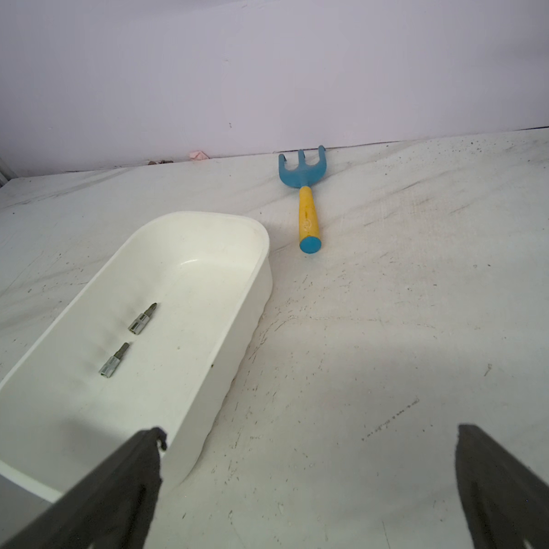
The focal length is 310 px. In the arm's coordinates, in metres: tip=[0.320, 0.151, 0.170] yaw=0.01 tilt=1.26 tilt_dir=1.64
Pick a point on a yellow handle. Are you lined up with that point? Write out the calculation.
Yellow handle: at (310, 237)
Where the gripper would land if lowered vertically: (345, 527)
Error right in the image ≈ -0.017 m
Error up in the image ≈ 0.240 m
Image right, in the arm's axes = (cos(yaw), sin(yaw)) = (cos(0.01), sin(0.01)) = (1.000, 0.010)
Image up, in the arm's axes = (-sin(yaw), cos(yaw)) = (-0.010, 1.000)
Move = error right * image right + error up * image up = -0.017 * (1.000, 0.010) + 0.240 * (-0.010, 1.000) = (-0.019, 0.240) m
Target = tip + move = (0.320, 0.151) + (-0.019, 0.240) = (0.301, 0.391) m
Length of the move = sqrt((-0.019)^2 + 0.240^2) = 0.241 m
Lined up (within 0.02 m)? 0.241 >= 0.02, so no
